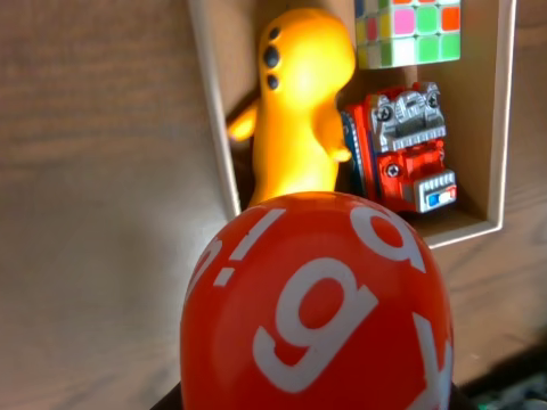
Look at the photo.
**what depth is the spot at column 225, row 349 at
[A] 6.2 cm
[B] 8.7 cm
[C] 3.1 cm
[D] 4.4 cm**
A

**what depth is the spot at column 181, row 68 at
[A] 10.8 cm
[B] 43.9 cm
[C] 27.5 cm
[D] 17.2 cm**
C

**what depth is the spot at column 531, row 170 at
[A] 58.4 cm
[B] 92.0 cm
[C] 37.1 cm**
C

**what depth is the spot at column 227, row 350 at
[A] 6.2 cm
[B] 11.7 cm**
A

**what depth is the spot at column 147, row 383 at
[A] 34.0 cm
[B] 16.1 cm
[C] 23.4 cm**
A

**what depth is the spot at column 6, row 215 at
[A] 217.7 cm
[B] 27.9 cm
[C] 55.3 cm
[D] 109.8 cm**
B

